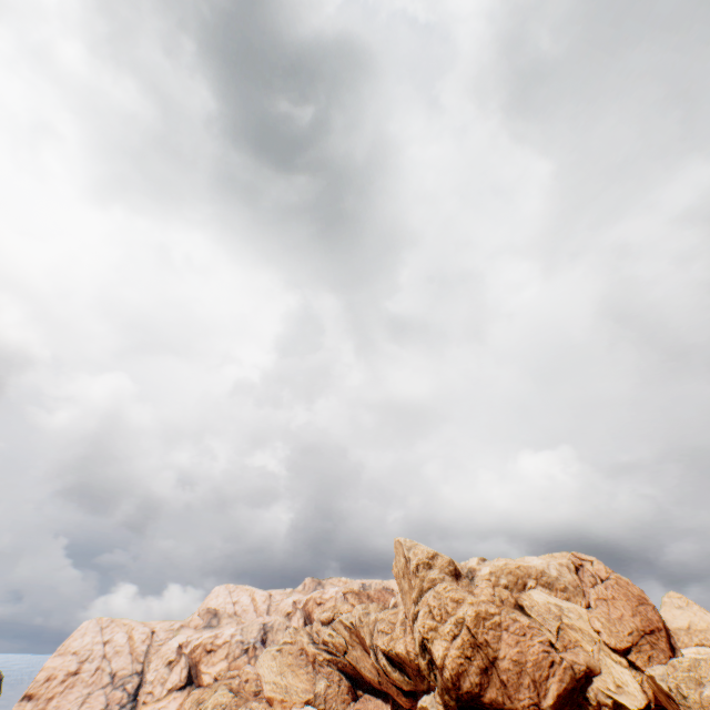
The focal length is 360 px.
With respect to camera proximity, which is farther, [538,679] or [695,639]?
[695,639]

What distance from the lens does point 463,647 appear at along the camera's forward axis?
5388 cm

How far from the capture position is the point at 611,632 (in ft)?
187

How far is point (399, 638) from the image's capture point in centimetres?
7319

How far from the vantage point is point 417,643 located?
59000 millimetres

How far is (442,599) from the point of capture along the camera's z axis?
6094cm

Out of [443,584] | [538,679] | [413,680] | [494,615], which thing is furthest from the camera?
[413,680]

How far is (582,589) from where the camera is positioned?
67750 mm

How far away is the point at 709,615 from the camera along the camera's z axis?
68.5 m

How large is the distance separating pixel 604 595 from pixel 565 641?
12.6 m

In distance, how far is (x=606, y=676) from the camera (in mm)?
53625

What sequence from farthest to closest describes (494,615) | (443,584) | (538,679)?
(443,584)
(494,615)
(538,679)

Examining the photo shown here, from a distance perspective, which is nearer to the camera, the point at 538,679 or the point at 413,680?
the point at 538,679

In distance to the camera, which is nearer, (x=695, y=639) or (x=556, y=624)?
(x=556, y=624)

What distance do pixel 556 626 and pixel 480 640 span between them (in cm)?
1514

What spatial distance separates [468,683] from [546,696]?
10.3m

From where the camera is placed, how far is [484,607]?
5703 centimetres

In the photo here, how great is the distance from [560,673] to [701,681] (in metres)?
16.0

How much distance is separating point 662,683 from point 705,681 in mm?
6731

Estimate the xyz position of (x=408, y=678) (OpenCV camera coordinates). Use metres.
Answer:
(10.73, 64.51, 70.81)

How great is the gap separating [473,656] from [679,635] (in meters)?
44.1

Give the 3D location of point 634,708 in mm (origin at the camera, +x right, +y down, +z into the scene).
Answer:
(39886, 50512, 50750)

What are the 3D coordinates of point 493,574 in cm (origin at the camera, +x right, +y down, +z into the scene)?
(2665, 4228, 6850)
